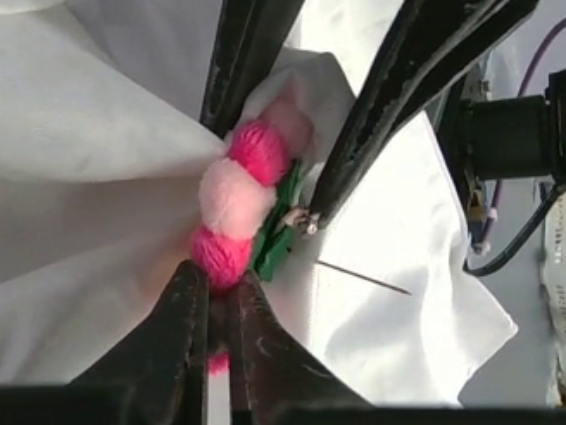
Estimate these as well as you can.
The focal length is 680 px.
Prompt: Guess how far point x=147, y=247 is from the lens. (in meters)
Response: Approximately 0.162 m

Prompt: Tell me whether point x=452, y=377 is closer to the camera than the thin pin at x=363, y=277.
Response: No

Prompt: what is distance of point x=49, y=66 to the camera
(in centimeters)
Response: Approximately 13.8 cm

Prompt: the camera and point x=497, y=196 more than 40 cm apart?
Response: Yes

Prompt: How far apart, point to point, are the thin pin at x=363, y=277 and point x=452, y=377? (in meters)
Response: Approximately 0.133 m

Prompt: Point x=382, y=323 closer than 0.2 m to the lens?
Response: No

